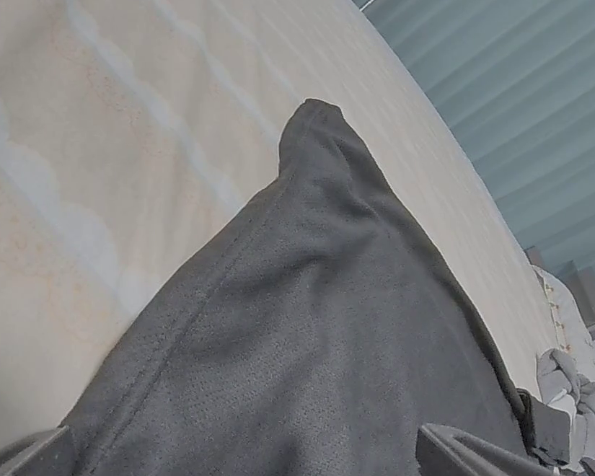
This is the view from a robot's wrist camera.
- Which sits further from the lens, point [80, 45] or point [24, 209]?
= point [80, 45]
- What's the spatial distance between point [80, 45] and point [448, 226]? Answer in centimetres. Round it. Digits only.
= 46
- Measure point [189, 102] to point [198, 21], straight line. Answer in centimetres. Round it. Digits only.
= 10
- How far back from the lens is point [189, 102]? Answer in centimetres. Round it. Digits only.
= 19
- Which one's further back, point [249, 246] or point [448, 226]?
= point [448, 226]
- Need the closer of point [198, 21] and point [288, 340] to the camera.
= point [288, 340]
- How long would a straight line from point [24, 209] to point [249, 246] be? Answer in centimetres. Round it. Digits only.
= 9
